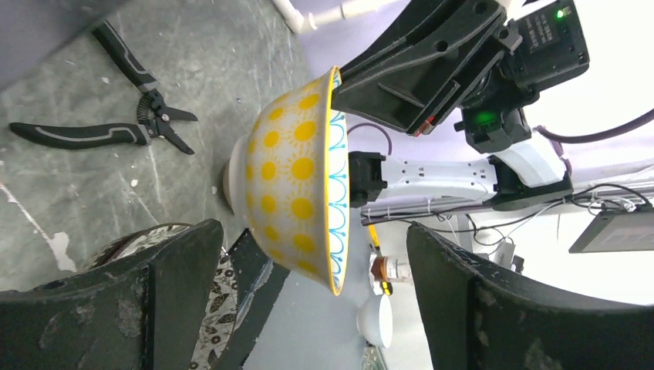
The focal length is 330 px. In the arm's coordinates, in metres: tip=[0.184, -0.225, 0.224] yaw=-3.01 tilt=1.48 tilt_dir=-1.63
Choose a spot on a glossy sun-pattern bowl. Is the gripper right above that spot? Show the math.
Glossy sun-pattern bowl: at (289, 196)
Spot straight below the gripper: (40, 267)
Offset right in the image ≈ -0.016 m (measured parallel to the ground, though from here the point appears right of the landing spot)
Offset up in the image ≈ 0.007 m
Image right, in the arm's axes = (cos(yaw), sin(yaw)) = (cos(-3.01), sin(-3.01)) = (-0.991, -0.131)
Image up, in the arm's axes = (-sin(yaw), cos(yaw)) = (0.131, -0.991)
Move = offset right × image right + offset up × image up = -0.016 × (-0.991, -0.131) + 0.007 × (0.131, -0.991) = (0.017, -0.005) m
Target = tip + move = (0.184, -0.225) + (0.017, -0.005) = (0.201, -0.230) m
Distance to move = √(0.017² + (-0.005)²) = 0.018 m
Lined up (within 0.02 m)? 0.018 < 0.02, so yes
